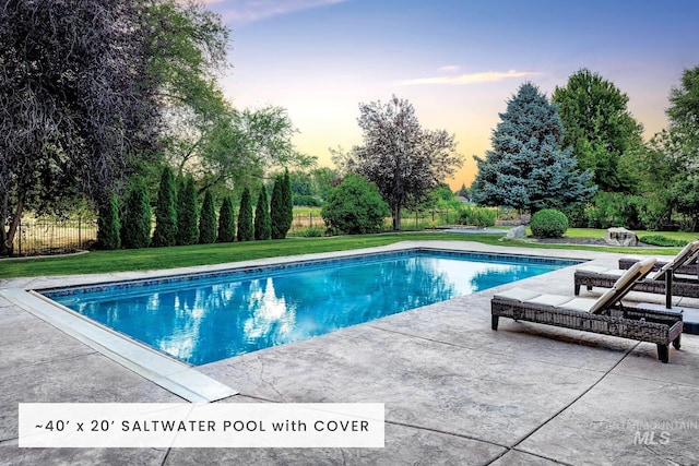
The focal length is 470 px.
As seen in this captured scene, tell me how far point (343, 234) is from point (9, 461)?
21.5 metres

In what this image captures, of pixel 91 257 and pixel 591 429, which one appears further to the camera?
pixel 91 257

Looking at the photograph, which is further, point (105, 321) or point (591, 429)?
point (105, 321)

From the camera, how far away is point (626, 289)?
4.81 m

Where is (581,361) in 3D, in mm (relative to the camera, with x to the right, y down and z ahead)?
(2145, 1191, 4305)

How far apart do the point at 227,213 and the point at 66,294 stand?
39.7 feet

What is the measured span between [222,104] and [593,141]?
2572cm

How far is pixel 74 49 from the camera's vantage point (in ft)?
25.8

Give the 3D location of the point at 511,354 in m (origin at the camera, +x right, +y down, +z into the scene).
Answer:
(1.58, 1.18, 4.53)

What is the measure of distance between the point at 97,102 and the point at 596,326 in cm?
822

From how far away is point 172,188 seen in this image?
18672mm

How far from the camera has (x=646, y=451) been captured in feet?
8.64

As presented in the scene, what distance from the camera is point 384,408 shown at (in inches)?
128

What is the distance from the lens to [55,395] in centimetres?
351

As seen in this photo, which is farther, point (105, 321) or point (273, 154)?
point (273, 154)

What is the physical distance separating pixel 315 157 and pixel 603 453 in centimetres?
2547

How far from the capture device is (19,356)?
4.52m

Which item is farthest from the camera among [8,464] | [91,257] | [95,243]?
[95,243]

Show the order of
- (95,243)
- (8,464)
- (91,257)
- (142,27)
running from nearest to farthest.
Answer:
(8,464)
(142,27)
(91,257)
(95,243)

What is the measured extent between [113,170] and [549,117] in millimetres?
20811

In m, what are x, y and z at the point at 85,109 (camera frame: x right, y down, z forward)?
(-4.71, -2.20, 8.32)

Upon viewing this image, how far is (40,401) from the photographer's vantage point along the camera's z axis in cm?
342

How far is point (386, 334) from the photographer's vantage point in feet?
17.4
